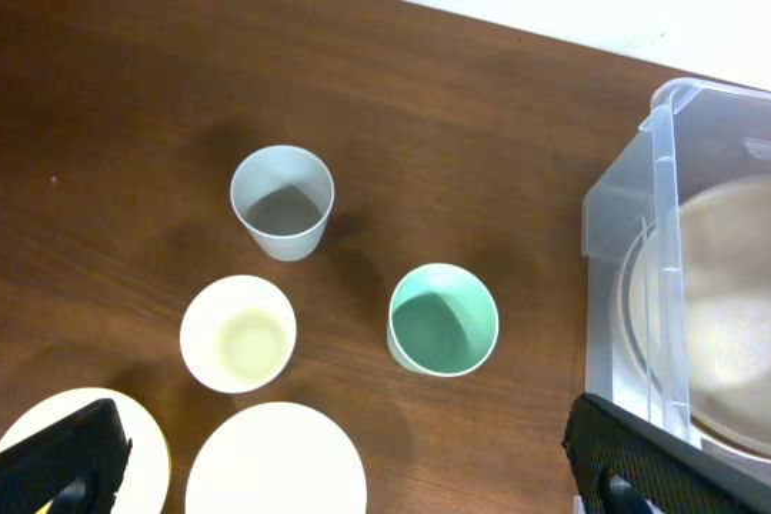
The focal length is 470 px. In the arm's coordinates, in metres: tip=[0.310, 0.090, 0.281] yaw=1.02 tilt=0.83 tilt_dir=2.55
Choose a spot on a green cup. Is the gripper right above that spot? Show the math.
Green cup: at (443, 316)
Spot straight below the gripper: (332, 433)
Error right in the picture ≈ 0.092 m
Error up in the picture ≈ 0.094 m
Picture right, in the arm's axes = (cos(yaw), sin(yaw)) = (cos(1.02), sin(1.02)) = (0.523, 0.852)
Picture up, in the arm's axes = (-sin(yaw), cos(yaw)) = (-0.852, 0.523)
Move = error right * picture right + error up * picture up = 0.092 * (0.523, 0.852) + 0.094 * (-0.852, 0.523) = (-0.032, 0.128) m
Target = tip + move = (0.310, 0.090) + (-0.032, 0.128) = (0.278, 0.218) m
Distance to move = sqrt((-0.032)^2 + 0.128^2) = 0.132 m
Lined up (within 0.02 m)? 0.132 >= 0.02, so no
